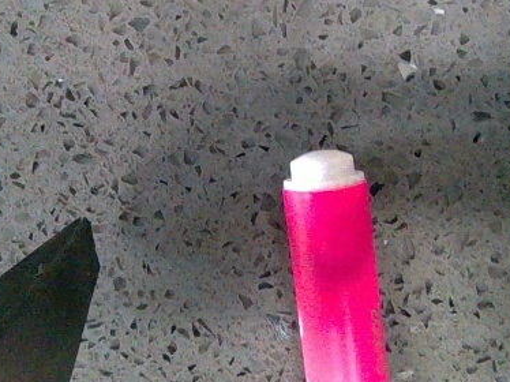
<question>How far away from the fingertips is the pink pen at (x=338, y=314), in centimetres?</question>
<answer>1.5 cm</answer>
